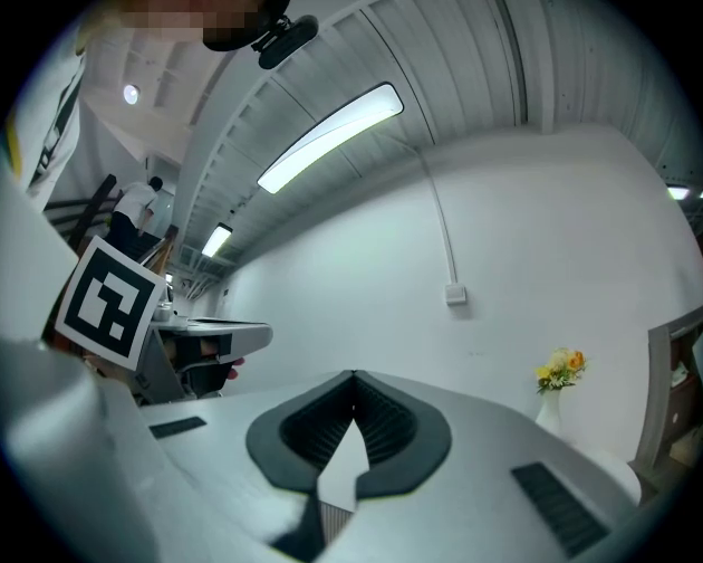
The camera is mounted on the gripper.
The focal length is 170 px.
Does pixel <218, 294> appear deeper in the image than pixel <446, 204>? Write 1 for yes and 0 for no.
1
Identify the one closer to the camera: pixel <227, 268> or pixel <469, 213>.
Pixel <469, 213> is closer.
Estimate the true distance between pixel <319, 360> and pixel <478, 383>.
Best guess: 888 millimeters.
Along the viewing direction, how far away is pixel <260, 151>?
I'd estimate 1204 millimeters.
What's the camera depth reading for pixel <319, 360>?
1030 millimeters.
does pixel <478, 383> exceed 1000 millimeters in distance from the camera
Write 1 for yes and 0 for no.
0
